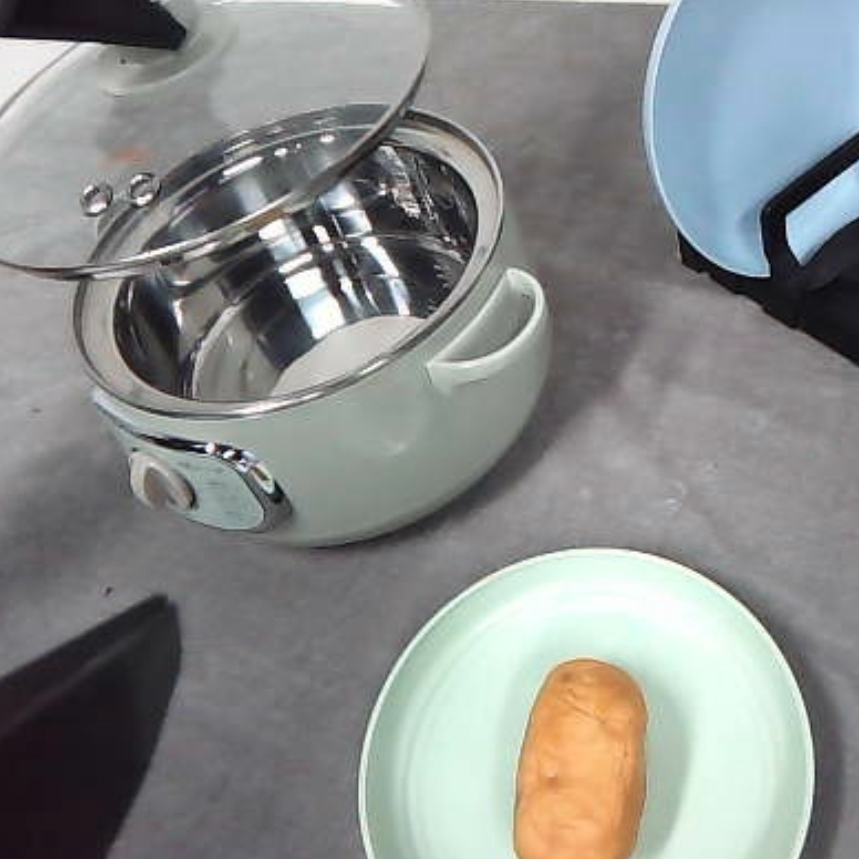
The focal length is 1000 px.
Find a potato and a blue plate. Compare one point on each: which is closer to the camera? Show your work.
Potato: at (583, 769), depth ≈ 40.4 cm
Blue plate: at (782, 67), depth ≈ 59.0 cm
Compare the depths: 40.4 < 59.0
Closer to the camera: potato
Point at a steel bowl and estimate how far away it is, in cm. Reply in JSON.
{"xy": [291, 288], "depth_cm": 63.3}
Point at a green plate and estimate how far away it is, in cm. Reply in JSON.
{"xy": [744, 744], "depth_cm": 44.5}
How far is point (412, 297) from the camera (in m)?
0.636
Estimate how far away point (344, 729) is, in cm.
49.5
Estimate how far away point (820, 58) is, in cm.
60.0
